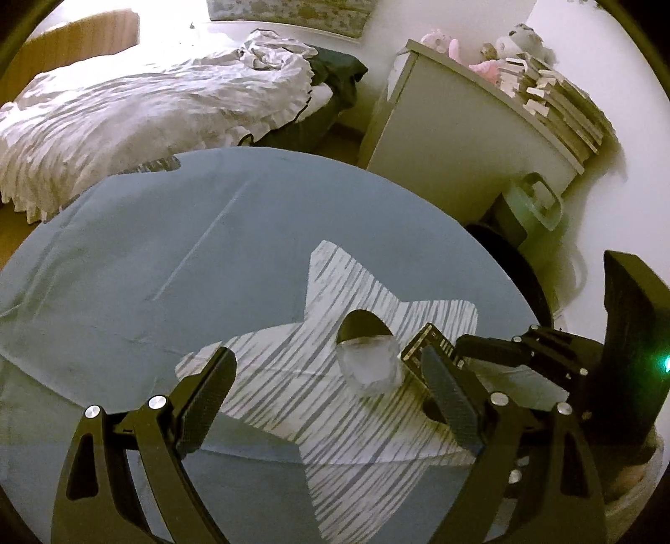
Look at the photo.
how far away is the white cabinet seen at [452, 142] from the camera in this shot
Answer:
52.5 centimeters.
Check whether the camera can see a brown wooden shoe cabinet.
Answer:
Nope.
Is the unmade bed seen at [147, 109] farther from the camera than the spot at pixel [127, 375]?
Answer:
Yep.
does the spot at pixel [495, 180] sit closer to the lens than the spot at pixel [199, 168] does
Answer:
Nope.
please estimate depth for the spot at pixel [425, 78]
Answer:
41.9 centimeters.
